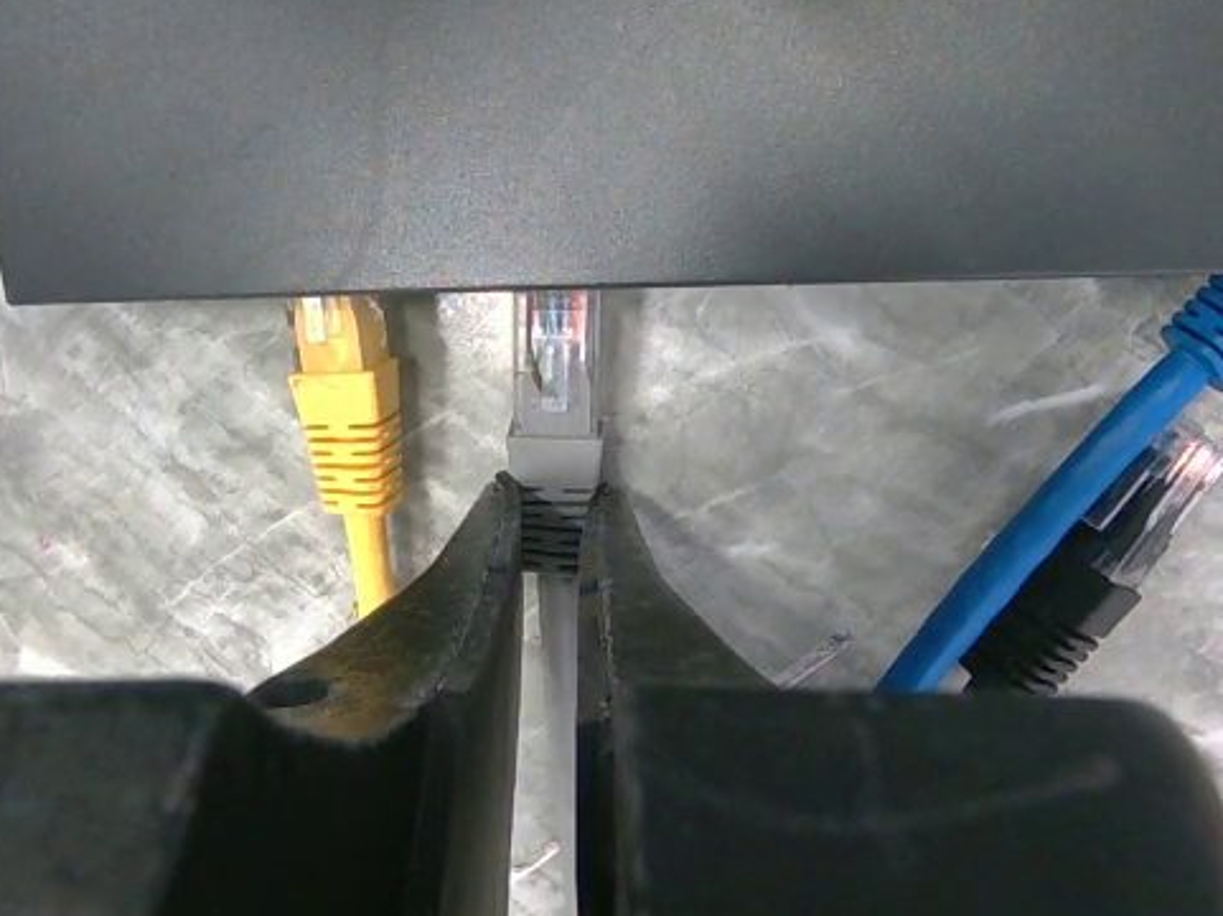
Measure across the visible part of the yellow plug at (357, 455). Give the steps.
Physical size: about 1.3 cm
Endpoints: (311, 458), (400, 454)
Size in the image = sqrt((400 - 311)^2 + (458 - 454)^2) = 89 px
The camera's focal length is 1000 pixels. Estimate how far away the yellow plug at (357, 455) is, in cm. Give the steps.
Depth = focal length * physical size / size in the image = 1000 * 1.3 / 89 = 14.6 cm
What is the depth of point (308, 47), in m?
0.12
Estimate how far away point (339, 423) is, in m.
0.14
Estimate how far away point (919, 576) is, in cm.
14.5
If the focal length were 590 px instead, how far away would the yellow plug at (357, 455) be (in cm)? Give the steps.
Depth = focal length * physical size / size in the image = 590 * 1.3 / 89 = 8.6 cm
